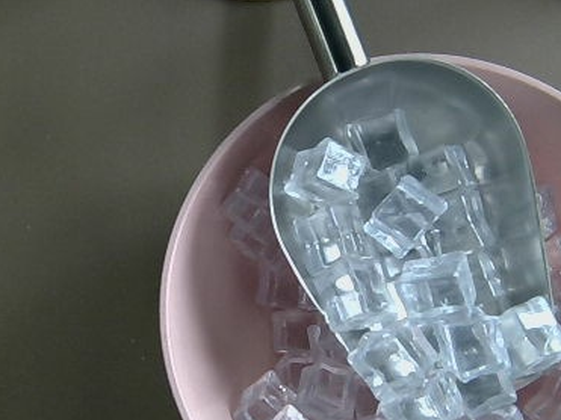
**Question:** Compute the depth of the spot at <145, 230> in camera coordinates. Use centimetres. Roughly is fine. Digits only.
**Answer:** 37

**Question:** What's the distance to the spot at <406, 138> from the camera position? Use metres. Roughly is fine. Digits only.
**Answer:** 0.28

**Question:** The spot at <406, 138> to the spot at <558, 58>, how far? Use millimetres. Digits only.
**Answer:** 154

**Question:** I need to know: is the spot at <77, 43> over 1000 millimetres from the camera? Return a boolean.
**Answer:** false

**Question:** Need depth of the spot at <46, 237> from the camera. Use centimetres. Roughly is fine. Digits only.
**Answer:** 37

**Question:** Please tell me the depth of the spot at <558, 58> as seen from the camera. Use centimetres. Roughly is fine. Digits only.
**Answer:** 39

